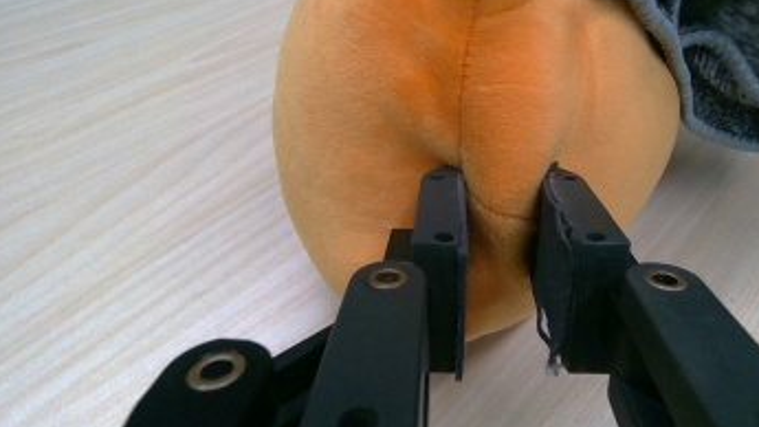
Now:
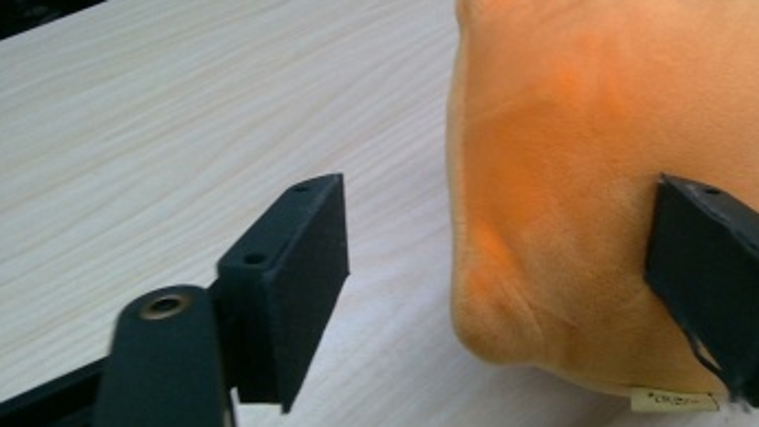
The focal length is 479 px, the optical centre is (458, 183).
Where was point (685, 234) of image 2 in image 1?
on the gripper
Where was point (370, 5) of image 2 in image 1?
[195, 56]
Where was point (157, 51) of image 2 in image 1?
out of view
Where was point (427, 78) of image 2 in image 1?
[258, 159]
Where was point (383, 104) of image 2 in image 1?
[193, 198]
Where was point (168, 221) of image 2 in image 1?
out of view
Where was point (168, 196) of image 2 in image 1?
out of view
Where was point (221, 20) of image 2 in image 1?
out of view
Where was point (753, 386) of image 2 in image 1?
on the gripper
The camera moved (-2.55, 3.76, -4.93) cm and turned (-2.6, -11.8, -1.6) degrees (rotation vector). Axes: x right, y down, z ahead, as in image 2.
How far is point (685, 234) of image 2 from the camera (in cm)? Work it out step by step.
Match in image 1: it moves with the camera, so can't triangulate
Depth ≈ 8.5 cm
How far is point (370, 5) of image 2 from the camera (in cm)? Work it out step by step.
Match in image 1: (195, 56)
Lens distortion: small
With the camera's turn undone = (195, 56) rotated by (2.6, 11.8, 1.6) degrees = (313, 39)
Shift in x = 313 - 370 = -57 px
Pixels from centre = 313 - 458 = -145 px
Depth = (focal length × move right - pixels from centre × move ahead) / shift = (479 × (-2.55) - (-145) × (-4.93)) / (-57) = (-1221.45 - 714.85) / (-57) = -1936.3 / (-57) = 34.0 cm
